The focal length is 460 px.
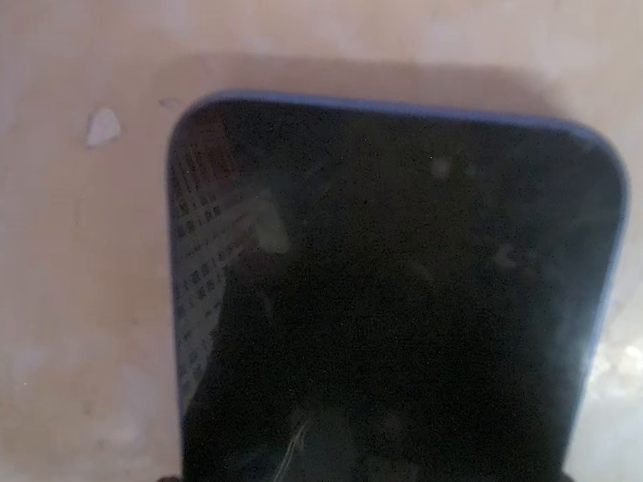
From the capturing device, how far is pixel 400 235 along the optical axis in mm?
71

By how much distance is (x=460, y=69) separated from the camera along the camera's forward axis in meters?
0.072

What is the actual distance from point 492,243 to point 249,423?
2.02 inches

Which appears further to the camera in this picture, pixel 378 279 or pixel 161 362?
pixel 161 362

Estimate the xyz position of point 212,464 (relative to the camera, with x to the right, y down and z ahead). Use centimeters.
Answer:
(-2.0, 3.9, 8.7)

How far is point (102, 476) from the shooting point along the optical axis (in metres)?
0.106

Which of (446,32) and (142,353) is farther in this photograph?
(142,353)

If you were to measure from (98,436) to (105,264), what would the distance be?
3.8 cm

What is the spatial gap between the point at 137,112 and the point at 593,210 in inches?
2.96

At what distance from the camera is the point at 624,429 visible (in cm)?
8.5

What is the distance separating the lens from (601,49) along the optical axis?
0.068 metres

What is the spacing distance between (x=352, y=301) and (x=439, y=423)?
2.5 centimetres

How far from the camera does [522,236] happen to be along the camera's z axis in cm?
6.7

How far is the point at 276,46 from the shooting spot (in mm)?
75

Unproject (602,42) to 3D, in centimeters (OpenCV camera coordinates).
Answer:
(4.4, -2.9, 6.8)

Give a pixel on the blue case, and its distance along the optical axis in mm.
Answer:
(391,263), 72 mm

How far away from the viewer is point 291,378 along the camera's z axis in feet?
0.261
